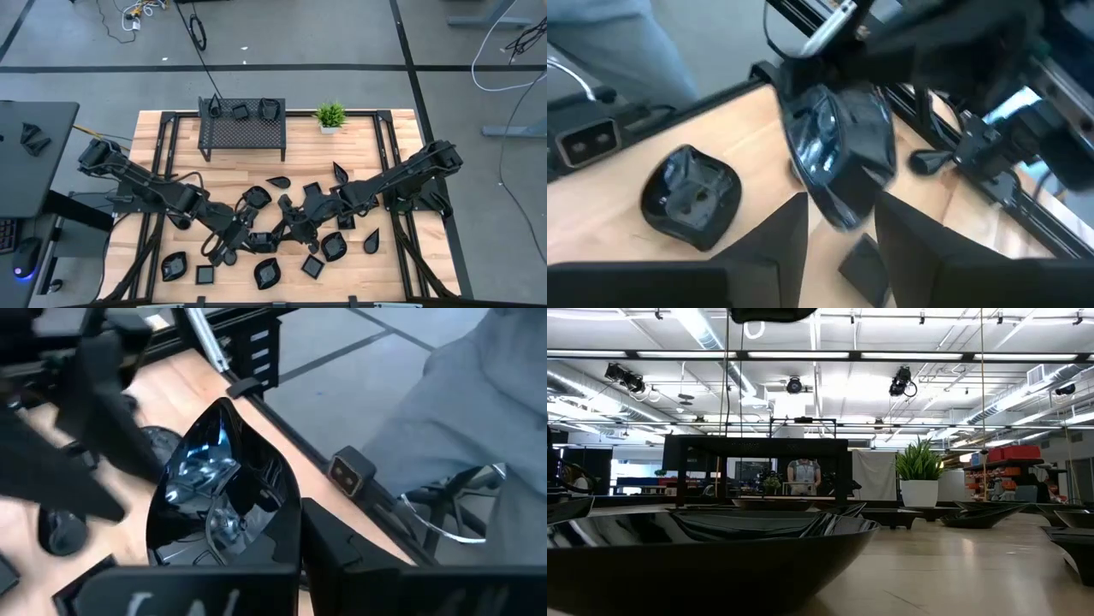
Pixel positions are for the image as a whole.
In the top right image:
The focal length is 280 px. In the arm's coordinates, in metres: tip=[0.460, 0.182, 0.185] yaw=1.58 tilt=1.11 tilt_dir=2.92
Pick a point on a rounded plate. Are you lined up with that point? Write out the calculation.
Rounded plate: pixel (842, 154)
Going straight down, the gripper lands at: (739, 304)
Error right in the image ≈ 0.000 m
Error up in the image ≈ 0.025 m
Image right, in the arm's axes = (cos(yaw), sin(yaw)) = (cos(1.58), sin(1.58)) = (-0.009, 1.000)
Image up, in the arm's axes = (-sin(yaw), cos(yaw)) = (-1.000, -0.009)
Move = error right × image right + error up × image up = 0.000 × (-0.009, 1.000) + 0.025 × (-1.000, -0.009) = (-0.025, 0.000) m
New position = tip + move = (0.460, 0.182) + (-0.025, 0.000) = (0.435, 0.182) m
Length of the move = √((-0.025)² + 0.000²) = 0.025 m
Lined up (within 0.02 m)? 0.025 ≥ 0.02, so no
